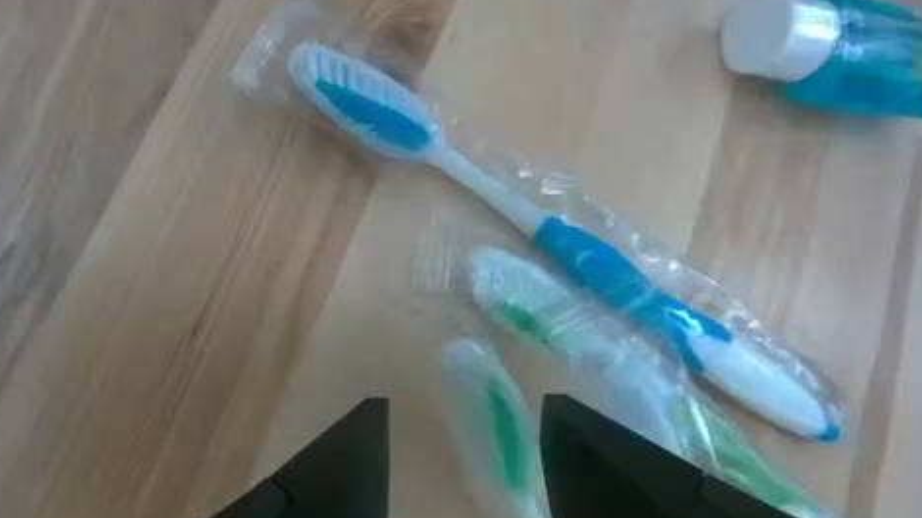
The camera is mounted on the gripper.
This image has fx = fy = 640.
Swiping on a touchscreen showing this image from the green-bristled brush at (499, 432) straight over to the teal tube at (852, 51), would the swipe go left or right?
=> right
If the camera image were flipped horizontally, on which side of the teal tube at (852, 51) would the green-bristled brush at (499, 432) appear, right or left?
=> right
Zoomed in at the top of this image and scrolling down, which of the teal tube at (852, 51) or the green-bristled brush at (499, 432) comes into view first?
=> the teal tube
